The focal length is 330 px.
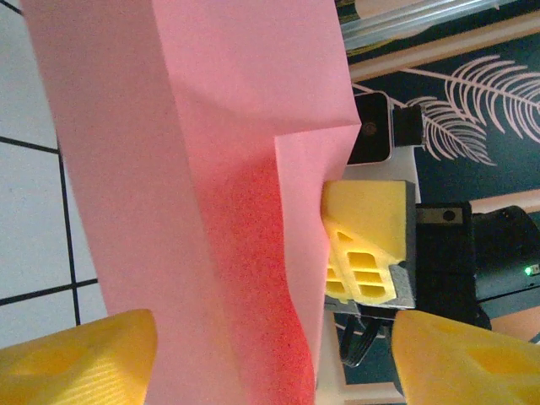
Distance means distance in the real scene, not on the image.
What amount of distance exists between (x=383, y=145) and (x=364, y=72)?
63.8cm

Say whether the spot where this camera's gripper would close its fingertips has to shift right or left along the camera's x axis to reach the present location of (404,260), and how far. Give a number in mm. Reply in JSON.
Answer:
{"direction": "right", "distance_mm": 48}

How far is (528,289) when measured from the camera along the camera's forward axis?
221 mm

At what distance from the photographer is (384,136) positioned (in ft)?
0.641

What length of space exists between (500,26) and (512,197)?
1.145 ft

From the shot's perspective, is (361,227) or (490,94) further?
(490,94)

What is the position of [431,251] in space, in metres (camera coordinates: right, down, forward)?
(0.086, 0.025, 0.176)

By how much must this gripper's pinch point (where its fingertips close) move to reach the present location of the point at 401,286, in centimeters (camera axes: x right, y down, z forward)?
(5.2, -0.1, 3.9)

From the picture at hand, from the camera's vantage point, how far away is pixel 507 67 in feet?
2.222

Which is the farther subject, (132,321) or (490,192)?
(490,192)

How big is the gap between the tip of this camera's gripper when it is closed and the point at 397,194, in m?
0.070

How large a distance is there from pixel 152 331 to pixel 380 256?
3.21 inches

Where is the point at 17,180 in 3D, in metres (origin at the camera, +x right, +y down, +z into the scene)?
(-0.163, -0.015, 0.214)

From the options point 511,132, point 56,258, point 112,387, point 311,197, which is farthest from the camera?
point 511,132

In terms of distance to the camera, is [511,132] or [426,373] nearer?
[426,373]

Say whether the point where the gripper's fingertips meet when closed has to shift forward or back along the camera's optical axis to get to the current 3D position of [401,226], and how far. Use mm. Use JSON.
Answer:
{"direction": "forward", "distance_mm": 30}

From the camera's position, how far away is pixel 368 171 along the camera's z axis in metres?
0.201

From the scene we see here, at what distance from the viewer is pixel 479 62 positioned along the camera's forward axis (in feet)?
2.269

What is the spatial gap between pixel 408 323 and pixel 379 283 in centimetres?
5.4

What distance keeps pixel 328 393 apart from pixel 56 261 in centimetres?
69.8

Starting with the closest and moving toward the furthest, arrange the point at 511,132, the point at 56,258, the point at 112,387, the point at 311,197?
1. the point at 112,387
2. the point at 311,197
3. the point at 56,258
4. the point at 511,132

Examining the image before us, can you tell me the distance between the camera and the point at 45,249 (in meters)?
0.225

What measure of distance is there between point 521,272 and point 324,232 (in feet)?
0.554

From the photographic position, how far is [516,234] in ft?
0.709

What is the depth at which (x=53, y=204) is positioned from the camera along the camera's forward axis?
0.237 meters

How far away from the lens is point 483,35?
0.685m

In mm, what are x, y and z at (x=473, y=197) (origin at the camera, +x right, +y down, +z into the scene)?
(426, -14, 687)
